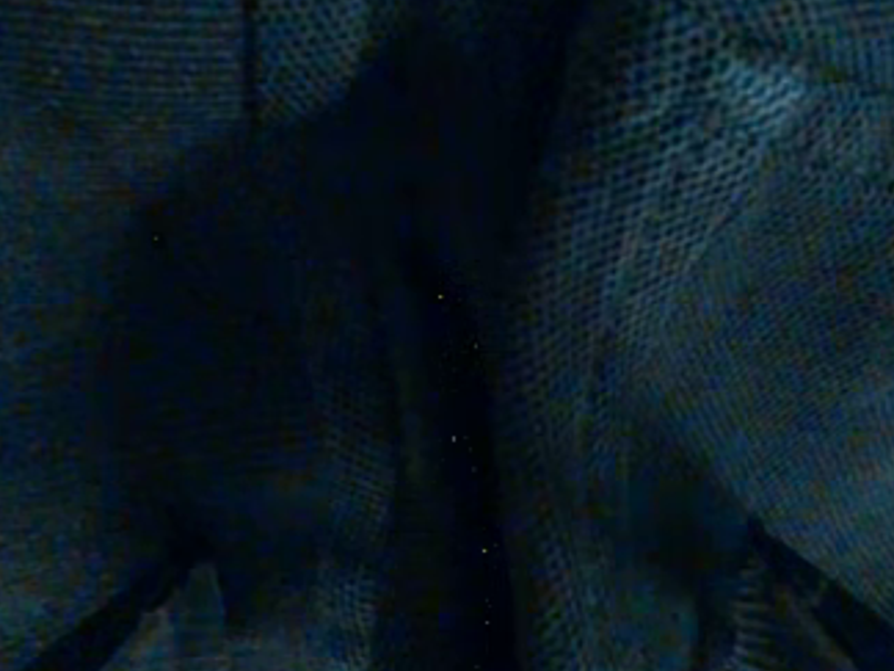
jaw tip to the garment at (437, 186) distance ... 4.7 cm
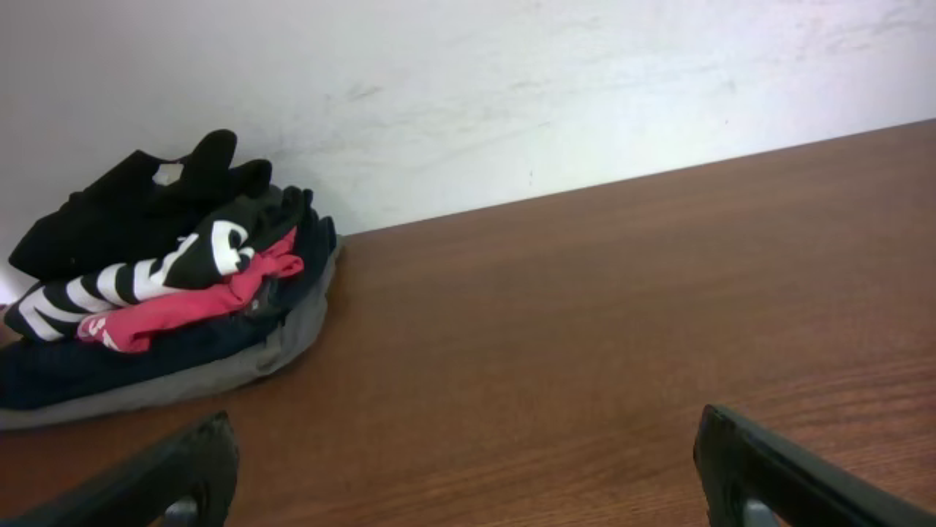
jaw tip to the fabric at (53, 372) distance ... 44.5 cm
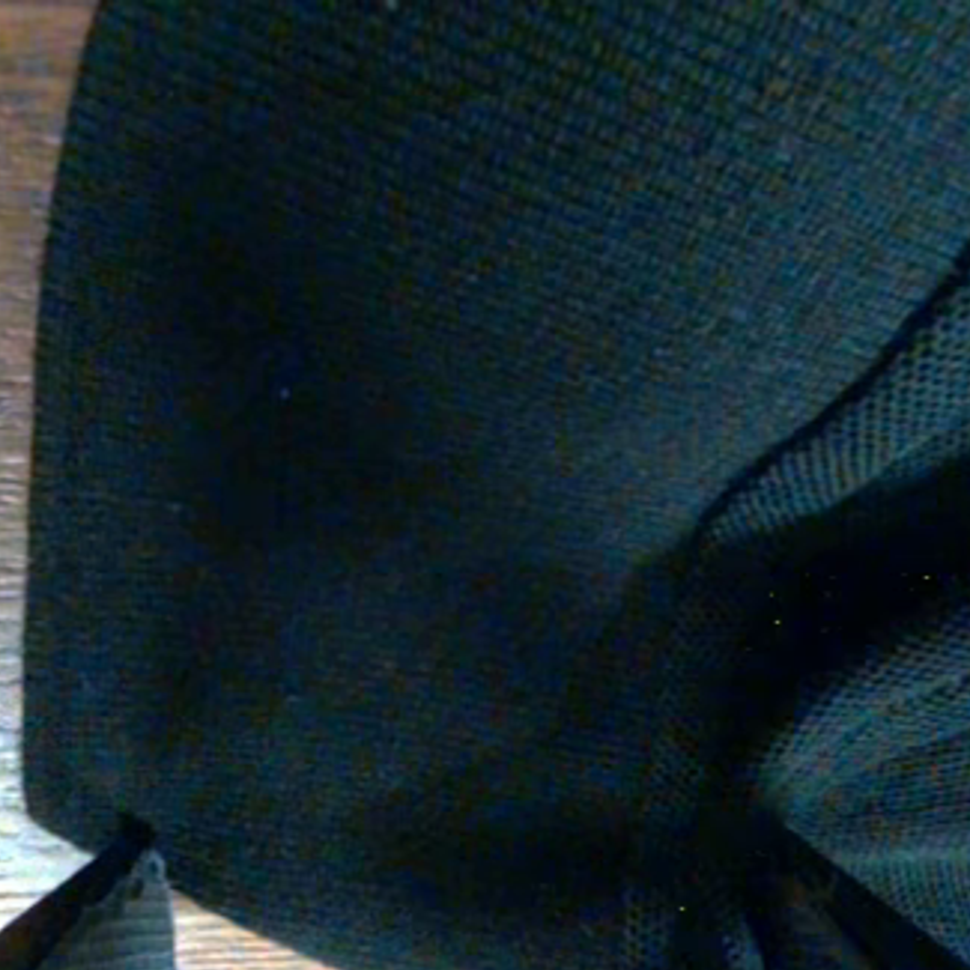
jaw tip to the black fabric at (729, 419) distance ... 5.2 cm
